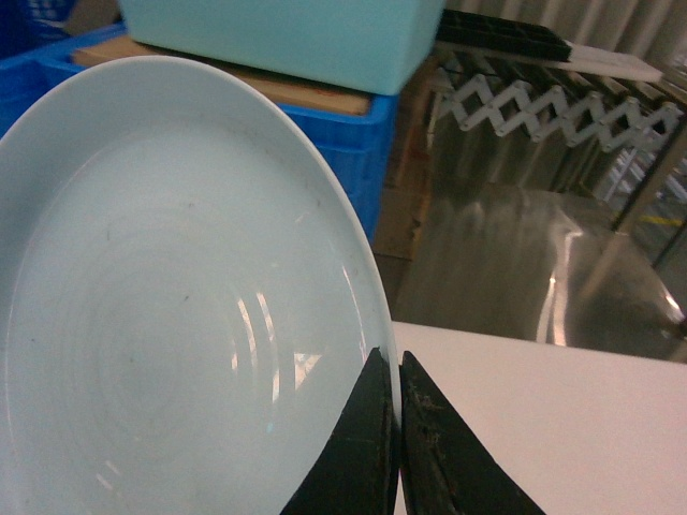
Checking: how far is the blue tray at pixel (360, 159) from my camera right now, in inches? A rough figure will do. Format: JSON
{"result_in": 15}

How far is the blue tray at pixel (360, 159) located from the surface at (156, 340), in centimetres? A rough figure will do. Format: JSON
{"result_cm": 29}

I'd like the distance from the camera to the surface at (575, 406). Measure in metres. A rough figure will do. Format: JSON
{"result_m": 0.43}

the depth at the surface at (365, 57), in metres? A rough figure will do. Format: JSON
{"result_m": 0.40}

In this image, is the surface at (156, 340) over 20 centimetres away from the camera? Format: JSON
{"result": false}

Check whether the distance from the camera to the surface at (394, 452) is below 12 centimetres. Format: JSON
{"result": true}

